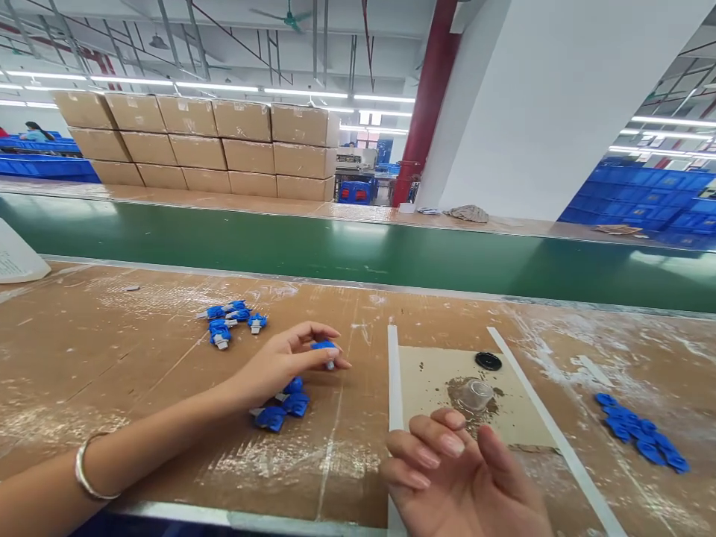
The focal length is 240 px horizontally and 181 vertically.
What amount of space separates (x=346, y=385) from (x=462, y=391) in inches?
5.79

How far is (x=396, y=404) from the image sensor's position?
279mm

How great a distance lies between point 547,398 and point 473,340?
0.121m

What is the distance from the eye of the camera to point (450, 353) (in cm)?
35.5

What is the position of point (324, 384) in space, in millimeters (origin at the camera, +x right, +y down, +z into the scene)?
(-43, 195, 298)

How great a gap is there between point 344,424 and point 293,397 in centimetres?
6.8

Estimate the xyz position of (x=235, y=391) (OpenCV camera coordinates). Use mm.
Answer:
(-107, 143, 203)

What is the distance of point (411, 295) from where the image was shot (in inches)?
19.89

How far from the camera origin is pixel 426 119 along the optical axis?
1671mm

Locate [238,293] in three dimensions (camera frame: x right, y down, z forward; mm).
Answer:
(-237, 65, 466)

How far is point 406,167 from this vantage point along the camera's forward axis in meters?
1.840

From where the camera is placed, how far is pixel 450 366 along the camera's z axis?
33.5 cm

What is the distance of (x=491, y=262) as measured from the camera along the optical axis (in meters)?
1.522

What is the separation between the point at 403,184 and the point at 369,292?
5.725 feet

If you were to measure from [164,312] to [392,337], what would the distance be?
0.393 m

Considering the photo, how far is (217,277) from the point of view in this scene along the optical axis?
1.694 feet

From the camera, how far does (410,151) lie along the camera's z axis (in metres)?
1.759
